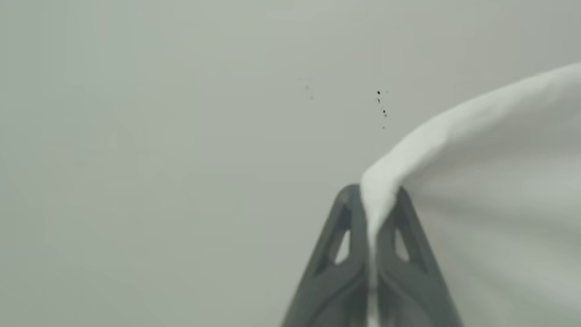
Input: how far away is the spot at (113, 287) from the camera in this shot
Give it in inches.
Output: Roughly 24.4 in
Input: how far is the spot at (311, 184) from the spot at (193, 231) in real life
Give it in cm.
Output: Roughly 15.0 cm
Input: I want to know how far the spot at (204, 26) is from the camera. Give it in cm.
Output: Roughly 63.2 cm
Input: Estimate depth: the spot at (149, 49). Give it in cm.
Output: Roughly 63.2 cm
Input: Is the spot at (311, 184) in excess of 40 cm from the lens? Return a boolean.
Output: True
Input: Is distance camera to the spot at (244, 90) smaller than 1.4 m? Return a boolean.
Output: True
